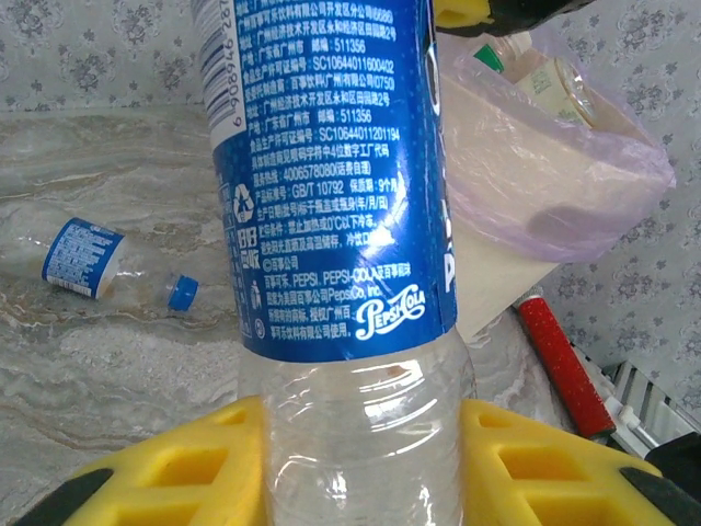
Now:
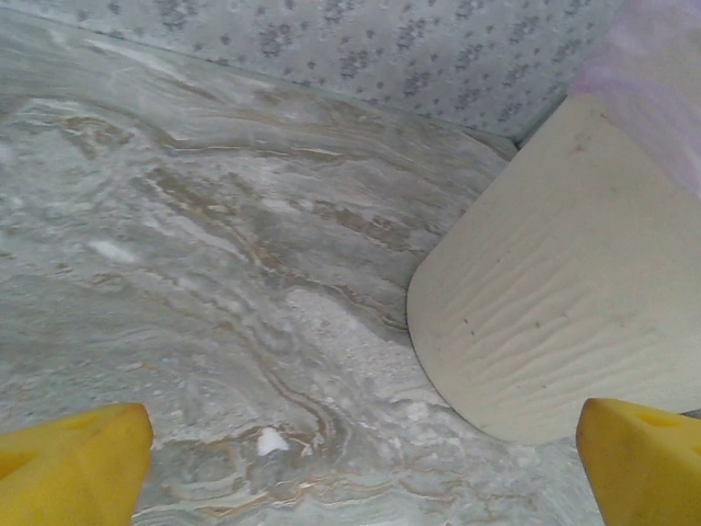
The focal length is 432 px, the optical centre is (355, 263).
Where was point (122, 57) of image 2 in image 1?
out of view
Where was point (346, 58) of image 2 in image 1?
[76, 68]
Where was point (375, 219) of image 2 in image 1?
[156, 228]
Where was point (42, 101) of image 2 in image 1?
out of view
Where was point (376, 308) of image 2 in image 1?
[175, 316]
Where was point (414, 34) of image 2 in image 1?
[142, 24]
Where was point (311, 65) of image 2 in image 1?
[38, 86]
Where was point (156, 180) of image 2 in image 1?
out of view
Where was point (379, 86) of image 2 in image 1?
[132, 87]
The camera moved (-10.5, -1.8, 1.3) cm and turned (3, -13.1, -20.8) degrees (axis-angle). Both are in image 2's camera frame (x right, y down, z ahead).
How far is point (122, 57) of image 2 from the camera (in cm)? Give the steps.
Match in image 1: out of view, so can't triangulate
Estimated depth ≈ 42.9 cm
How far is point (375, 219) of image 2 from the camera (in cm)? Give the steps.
Match in image 1: (156, 228)
Lens distortion: small
Corrected for the turn = (156, 228) rotated by (-3, 13.1, 20.8) degrees = (284, 206)
Disparity in x = 284 - 375 = -91 px
Pixels from centre = 284 - 355 = -71 px
Depth = (focal length * move right - pixels from centre * move ahead) / disparity = (432 * (-10.5) - (-71) * 1.3) / (-91) = (-4536 - (-92.3)) / (-91) = -4443.7 / (-91) = 48.8 cm
